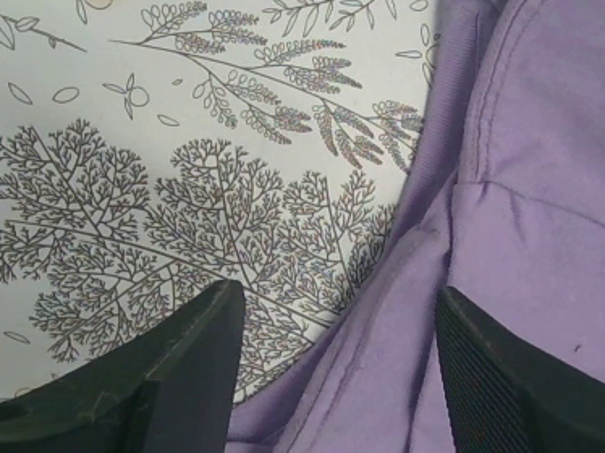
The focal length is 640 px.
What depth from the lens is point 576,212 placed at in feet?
0.77

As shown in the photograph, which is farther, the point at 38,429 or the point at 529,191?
the point at 529,191

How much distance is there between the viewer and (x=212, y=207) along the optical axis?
0.664ft

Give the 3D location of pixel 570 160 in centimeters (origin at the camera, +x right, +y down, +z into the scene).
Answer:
(9.9, -2.4, 22.9)

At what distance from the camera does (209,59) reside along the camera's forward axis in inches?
7.60

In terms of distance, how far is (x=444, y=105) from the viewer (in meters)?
0.21

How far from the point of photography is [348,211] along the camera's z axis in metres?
0.21

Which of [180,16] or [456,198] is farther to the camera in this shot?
[456,198]

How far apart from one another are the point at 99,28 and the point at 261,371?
120mm

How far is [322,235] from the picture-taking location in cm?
21.3

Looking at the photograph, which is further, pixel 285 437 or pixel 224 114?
pixel 285 437

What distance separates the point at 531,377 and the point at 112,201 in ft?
0.47

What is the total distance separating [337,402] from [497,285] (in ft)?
0.24

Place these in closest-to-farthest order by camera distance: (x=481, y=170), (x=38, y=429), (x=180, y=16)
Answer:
1. (x=38, y=429)
2. (x=180, y=16)
3. (x=481, y=170)

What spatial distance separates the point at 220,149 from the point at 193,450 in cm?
11.1

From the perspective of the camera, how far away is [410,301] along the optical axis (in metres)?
0.22

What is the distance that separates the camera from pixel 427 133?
21.4 centimetres

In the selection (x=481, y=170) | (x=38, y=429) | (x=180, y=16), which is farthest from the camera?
(x=481, y=170)

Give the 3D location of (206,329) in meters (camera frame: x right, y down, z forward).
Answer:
(-0.017, 0.018, 0.115)

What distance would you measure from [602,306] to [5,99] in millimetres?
224

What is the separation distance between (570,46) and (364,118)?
80 mm

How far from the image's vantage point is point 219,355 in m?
0.13

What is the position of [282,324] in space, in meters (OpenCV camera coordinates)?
(-0.007, 0.033, 0.216)
